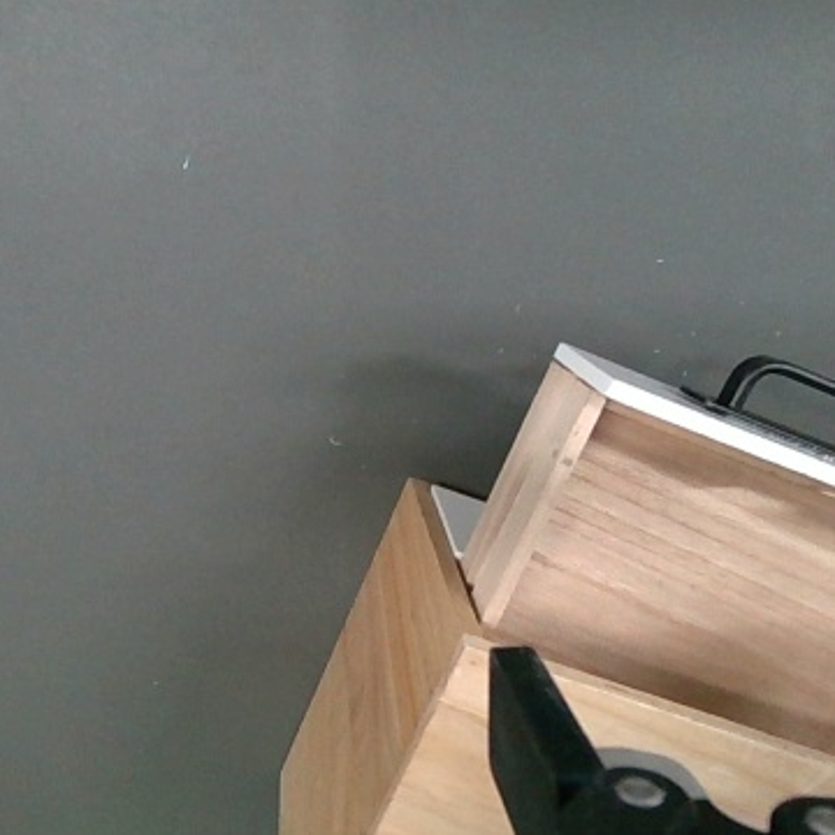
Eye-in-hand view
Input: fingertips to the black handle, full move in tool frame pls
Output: Right: 231mm, then up: 32mm, then forward: 277mm.
